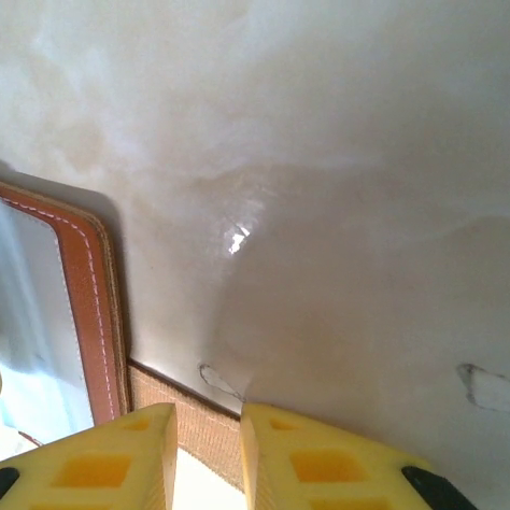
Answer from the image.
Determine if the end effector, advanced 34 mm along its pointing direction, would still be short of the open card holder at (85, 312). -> No.
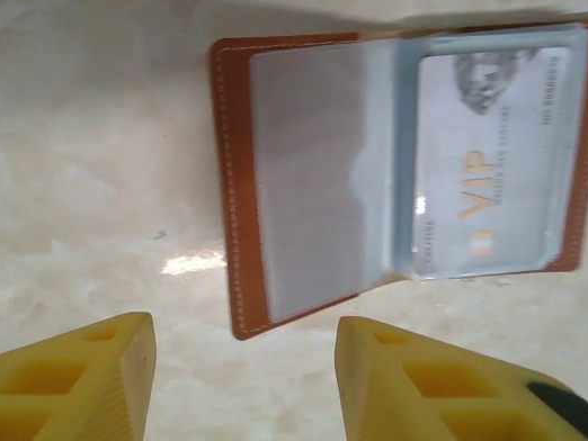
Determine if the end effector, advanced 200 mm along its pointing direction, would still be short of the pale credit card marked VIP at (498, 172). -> No.
